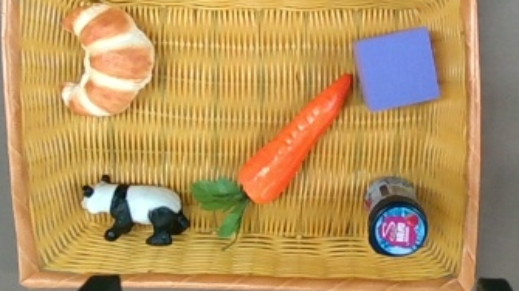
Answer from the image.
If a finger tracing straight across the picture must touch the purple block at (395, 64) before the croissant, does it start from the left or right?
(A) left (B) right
B
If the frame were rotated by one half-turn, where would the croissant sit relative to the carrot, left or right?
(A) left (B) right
B
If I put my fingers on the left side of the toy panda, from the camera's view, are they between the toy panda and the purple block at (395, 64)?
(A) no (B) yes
A
